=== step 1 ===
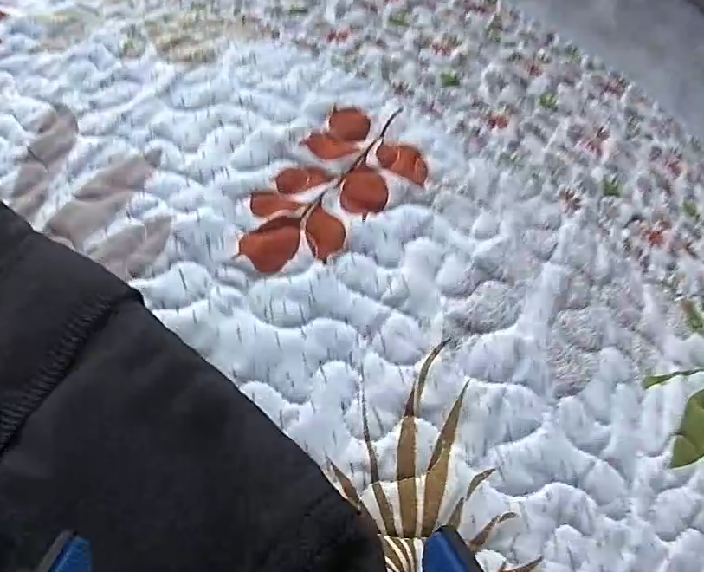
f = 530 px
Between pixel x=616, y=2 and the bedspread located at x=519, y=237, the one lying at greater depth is pixel x=616, y=2.
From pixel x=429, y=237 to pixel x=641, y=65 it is 11 inches.
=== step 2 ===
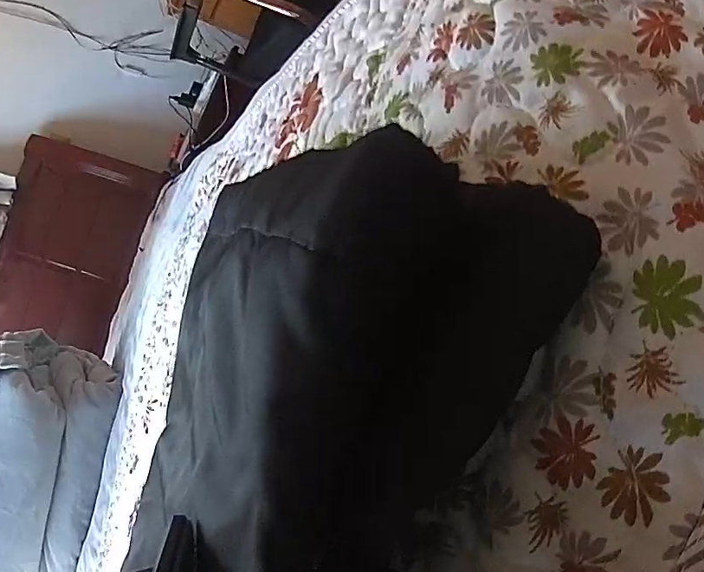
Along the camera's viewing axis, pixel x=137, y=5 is 77 inches out.
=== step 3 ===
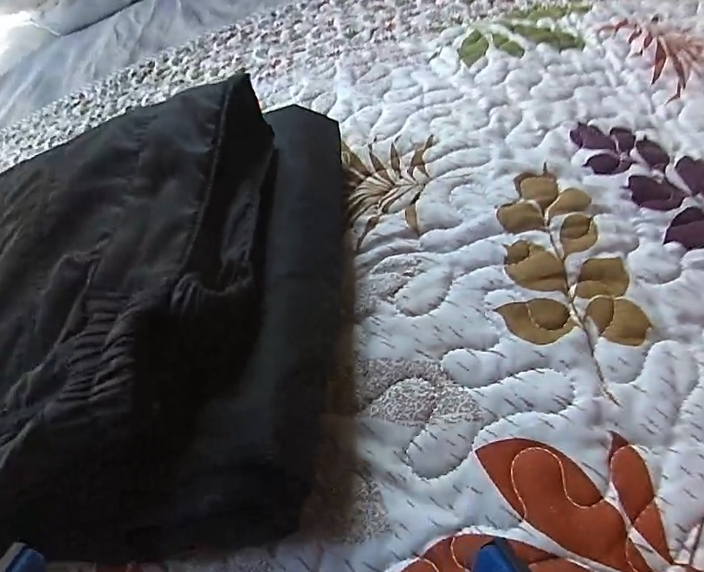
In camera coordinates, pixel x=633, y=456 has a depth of 6 inches.
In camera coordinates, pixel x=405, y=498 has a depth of 6 inches.
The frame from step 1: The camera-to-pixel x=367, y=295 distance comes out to 8 inches.
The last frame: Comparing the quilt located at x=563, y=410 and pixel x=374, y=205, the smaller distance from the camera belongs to the quilt located at x=563, y=410.
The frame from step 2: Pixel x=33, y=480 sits 37 inches from the camera.
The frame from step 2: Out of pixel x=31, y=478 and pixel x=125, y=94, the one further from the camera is pixel x=125, y=94.
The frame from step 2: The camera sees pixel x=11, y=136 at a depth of 69 inches.
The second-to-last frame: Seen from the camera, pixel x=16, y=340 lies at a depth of 43 inches.
